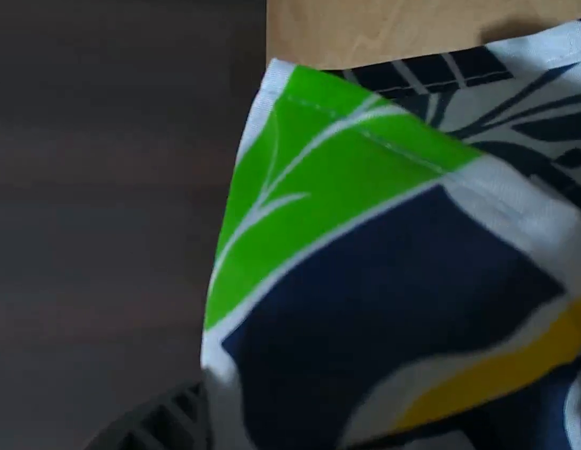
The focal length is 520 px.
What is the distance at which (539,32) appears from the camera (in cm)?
17.7

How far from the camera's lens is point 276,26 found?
12.48 inches

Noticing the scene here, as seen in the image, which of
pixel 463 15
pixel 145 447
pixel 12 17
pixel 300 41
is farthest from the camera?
pixel 12 17

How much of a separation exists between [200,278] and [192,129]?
0.243 metres

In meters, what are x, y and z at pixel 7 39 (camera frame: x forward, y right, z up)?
(0.649, -0.382, 0.259)

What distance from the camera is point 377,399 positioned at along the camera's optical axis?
0.094 m

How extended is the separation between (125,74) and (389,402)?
0.753 metres

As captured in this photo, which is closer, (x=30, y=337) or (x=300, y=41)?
(x=300, y=41)

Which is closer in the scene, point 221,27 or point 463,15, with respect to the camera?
point 463,15

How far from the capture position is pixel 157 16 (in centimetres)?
77.7

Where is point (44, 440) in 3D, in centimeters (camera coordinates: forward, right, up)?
(70.4, -35.9, -32.2)

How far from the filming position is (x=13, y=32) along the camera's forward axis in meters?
0.653

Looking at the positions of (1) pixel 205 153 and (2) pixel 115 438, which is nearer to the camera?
(2) pixel 115 438

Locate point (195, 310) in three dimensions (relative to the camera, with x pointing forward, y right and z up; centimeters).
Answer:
(83.8, -15.2, -14.1)

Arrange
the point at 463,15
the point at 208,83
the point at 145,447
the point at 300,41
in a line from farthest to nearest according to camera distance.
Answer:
the point at 208,83 → the point at 300,41 → the point at 463,15 → the point at 145,447

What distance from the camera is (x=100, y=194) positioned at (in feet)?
2.406

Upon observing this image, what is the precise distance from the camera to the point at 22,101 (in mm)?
664

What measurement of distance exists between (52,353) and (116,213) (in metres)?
0.227

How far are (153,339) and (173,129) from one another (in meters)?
0.336

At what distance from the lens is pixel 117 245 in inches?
29.64

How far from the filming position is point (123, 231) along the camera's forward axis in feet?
2.486

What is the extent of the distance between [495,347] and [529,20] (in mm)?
144

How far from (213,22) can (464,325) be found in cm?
83.0
